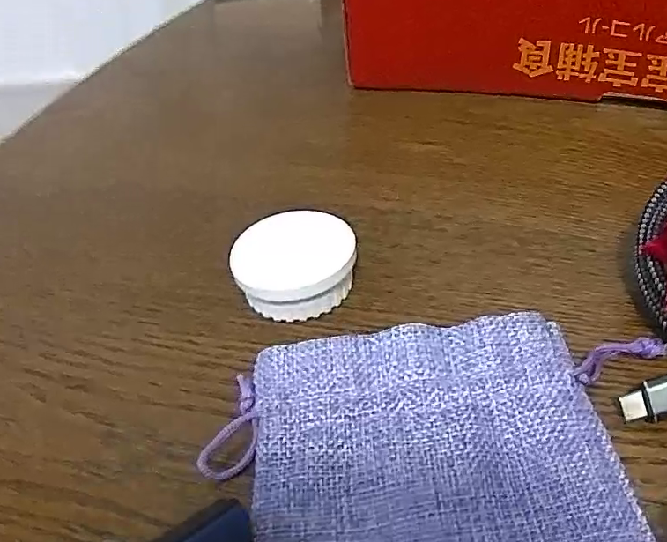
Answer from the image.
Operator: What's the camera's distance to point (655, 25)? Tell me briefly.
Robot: Around 27.1 cm.
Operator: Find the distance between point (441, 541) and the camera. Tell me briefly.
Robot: About 13.8 cm.
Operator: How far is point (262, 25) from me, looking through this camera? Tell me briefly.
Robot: Looks like 45.9 cm.
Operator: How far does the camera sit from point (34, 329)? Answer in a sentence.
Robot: Its depth is about 22.6 cm.
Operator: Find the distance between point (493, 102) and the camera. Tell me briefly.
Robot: Estimated at 31.8 cm.
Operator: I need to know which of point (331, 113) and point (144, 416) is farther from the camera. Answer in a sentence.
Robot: That's point (331, 113).
